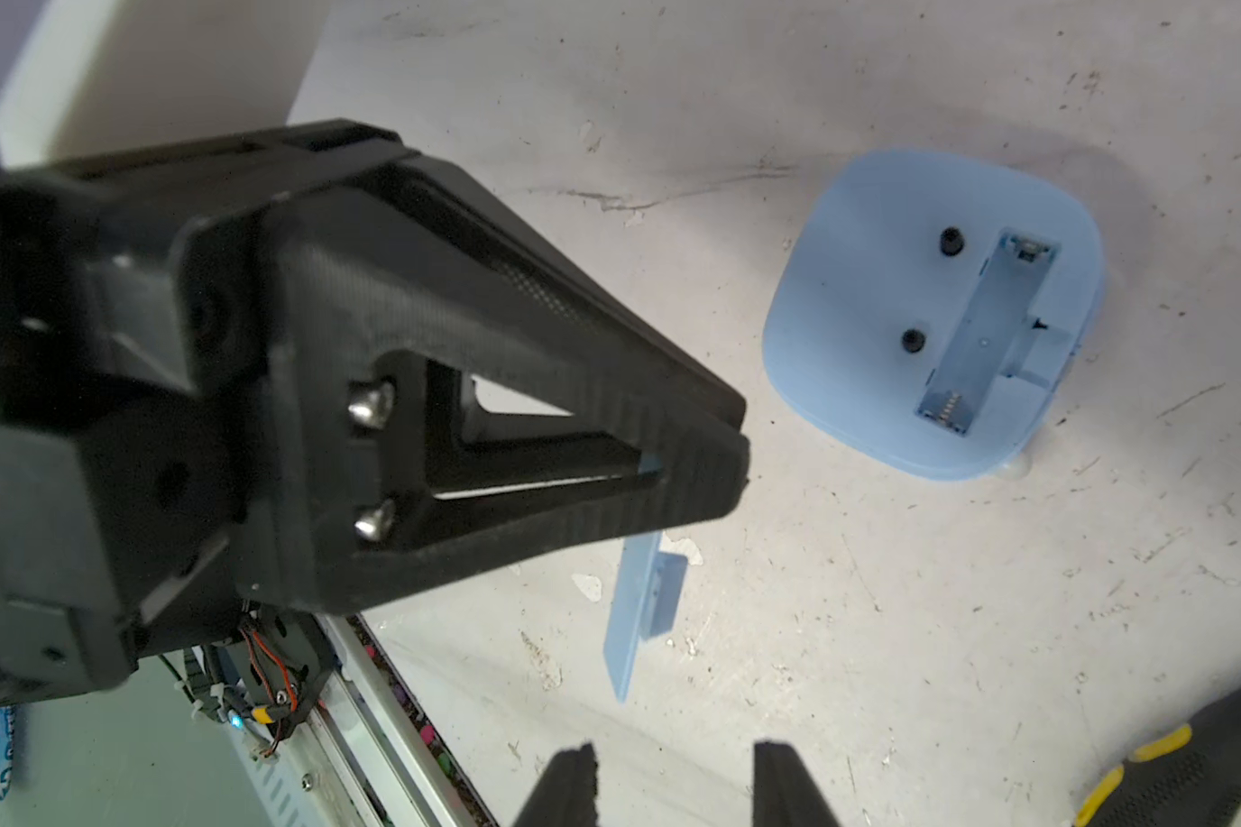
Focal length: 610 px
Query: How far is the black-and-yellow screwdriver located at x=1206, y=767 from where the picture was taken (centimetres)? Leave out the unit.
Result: 16.8
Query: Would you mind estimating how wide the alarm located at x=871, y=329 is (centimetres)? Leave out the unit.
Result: 9.0
